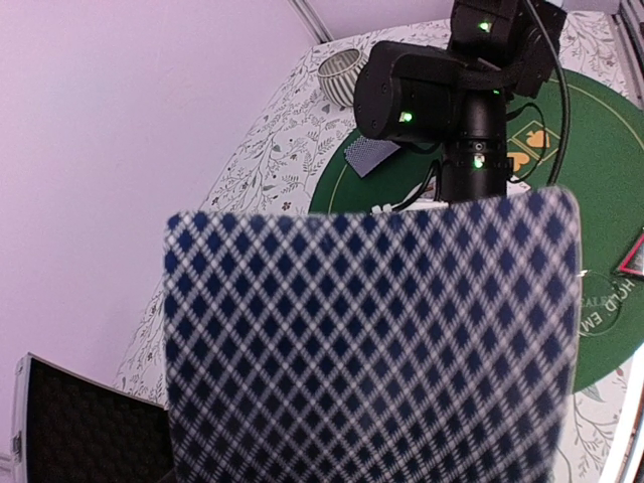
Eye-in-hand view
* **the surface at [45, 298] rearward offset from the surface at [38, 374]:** 19.7 cm.
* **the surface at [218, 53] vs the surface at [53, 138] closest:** The surface at [53, 138].
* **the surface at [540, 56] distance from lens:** 17.5 cm.
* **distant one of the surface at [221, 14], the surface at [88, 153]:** The surface at [221, 14].
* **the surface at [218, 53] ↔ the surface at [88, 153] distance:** 33.7 cm.
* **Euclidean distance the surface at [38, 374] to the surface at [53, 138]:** 37.4 cm.
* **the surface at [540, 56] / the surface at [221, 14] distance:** 66.2 cm.
